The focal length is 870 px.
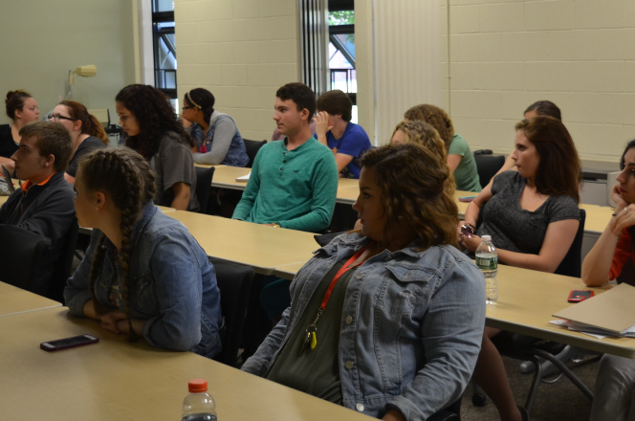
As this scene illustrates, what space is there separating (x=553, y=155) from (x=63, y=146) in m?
2.03

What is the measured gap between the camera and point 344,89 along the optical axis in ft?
26.0

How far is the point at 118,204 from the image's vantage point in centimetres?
236

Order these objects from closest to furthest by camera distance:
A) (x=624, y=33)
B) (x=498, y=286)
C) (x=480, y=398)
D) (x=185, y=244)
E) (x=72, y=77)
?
(x=185, y=244) < (x=498, y=286) < (x=480, y=398) < (x=624, y=33) < (x=72, y=77)

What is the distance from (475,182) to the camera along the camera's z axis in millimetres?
5175

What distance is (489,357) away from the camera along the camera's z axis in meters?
2.82

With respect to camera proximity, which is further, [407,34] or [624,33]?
[407,34]

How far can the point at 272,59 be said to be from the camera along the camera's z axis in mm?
8355

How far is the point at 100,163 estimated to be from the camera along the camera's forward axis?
2382 millimetres

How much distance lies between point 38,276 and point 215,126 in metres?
3.22

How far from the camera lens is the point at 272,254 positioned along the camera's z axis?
3337 mm

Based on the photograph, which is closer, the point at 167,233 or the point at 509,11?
the point at 167,233

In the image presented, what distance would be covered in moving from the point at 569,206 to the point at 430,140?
3.39 feet

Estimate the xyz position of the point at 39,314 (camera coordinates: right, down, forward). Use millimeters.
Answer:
(-826, 309, 2666)

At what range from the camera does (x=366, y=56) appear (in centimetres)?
748

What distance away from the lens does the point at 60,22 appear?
31.0 feet

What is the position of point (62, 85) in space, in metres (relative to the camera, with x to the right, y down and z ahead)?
(-2.72, -1.34, 9.49)

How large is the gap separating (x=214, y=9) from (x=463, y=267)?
7.32 m

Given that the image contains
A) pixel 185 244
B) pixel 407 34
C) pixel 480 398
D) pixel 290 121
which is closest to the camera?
pixel 185 244

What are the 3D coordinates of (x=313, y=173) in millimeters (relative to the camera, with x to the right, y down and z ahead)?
(-20, -177, 4189)

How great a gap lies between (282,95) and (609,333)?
2559 mm

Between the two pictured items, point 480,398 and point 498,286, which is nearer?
point 498,286

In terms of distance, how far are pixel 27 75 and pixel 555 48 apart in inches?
223
